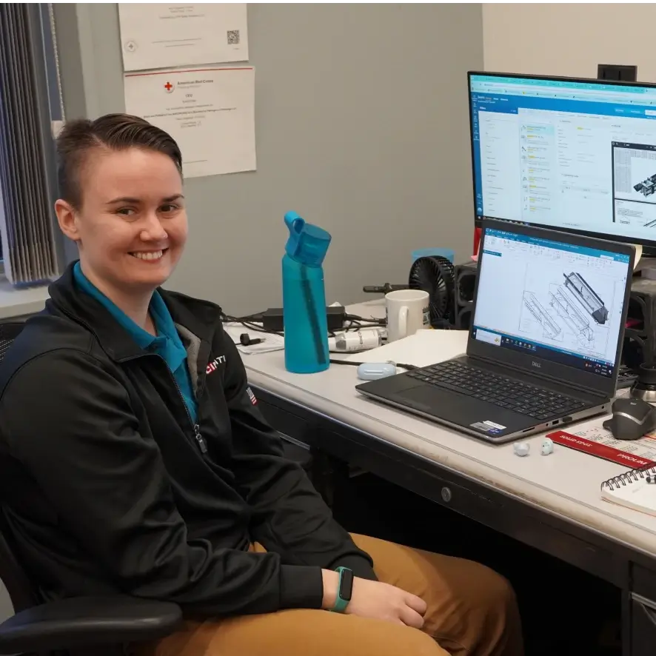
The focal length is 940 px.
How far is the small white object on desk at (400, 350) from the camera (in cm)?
184.4
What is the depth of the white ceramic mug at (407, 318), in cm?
194.2
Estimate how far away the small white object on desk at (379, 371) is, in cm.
172.0
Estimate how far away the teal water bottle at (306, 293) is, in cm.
176.3
